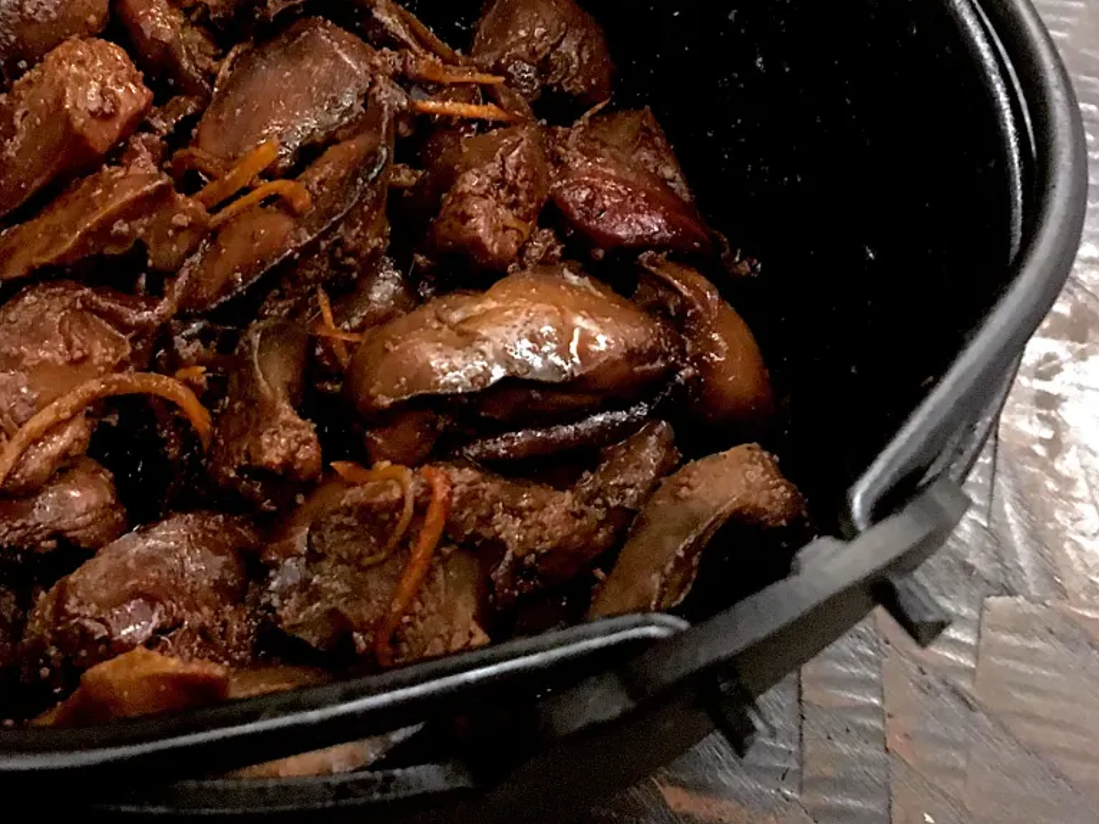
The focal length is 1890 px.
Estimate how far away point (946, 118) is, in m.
0.278
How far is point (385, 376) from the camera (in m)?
0.273
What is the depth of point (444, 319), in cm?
27.9
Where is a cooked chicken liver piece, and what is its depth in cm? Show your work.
Location: (517, 349)
Edges: (350, 366), (677, 338)
Size in the image = √((677 - 350)² + (366 - 338)²) = 328 px
True size ≈ 4.8 cm
Distance from the camera = focal length × true size / size in the image = 1890 × 4.8 / 328 = 27.7 cm
